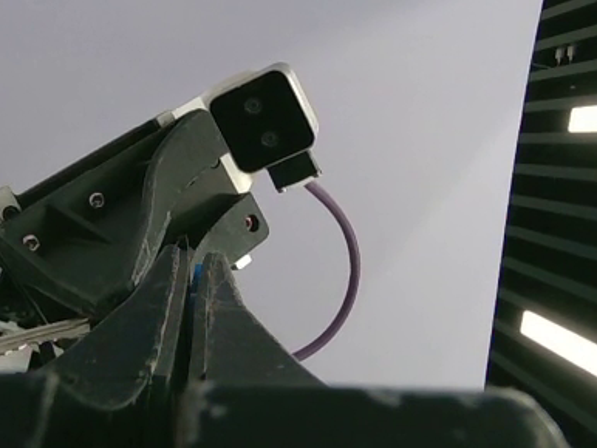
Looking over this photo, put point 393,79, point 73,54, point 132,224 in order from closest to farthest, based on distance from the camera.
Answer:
point 132,224
point 73,54
point 393,79

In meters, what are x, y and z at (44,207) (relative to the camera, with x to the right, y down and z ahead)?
(-0.094, -0.006, 0.215)

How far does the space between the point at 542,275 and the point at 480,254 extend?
1.764m

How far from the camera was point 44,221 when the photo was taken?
0.214 m

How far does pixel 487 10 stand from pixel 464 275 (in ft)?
1.219

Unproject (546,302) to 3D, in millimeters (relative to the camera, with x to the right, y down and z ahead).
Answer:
(954, 299, 2523)

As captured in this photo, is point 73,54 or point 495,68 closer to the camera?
point 73,54

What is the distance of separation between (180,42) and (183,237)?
0.611 meters

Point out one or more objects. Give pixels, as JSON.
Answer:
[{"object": "flat silver key blade", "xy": [30, 340]}]

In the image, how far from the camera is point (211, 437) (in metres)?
0.033

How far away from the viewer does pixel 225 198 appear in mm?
270

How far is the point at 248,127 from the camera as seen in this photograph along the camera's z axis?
28.6 cm

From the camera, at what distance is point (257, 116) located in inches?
11.19

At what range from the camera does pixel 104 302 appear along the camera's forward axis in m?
0.164

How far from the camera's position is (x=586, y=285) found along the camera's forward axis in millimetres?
2368

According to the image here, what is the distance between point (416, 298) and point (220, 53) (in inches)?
17.25

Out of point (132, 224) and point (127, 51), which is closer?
point (132, 224)

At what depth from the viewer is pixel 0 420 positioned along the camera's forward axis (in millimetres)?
31
